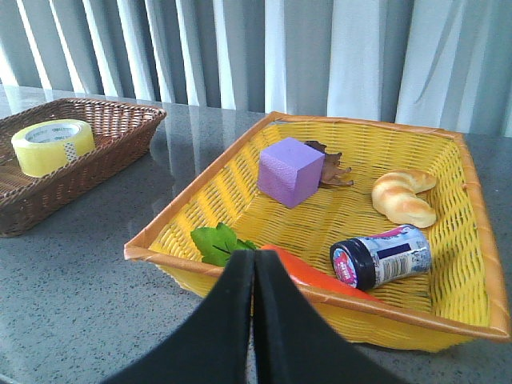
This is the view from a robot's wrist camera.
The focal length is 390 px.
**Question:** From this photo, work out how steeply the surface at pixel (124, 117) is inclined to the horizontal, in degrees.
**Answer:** 67

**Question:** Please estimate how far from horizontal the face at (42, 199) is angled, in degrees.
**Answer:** 71

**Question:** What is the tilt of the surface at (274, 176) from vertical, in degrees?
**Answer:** 1

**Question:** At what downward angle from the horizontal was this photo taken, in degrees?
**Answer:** 31

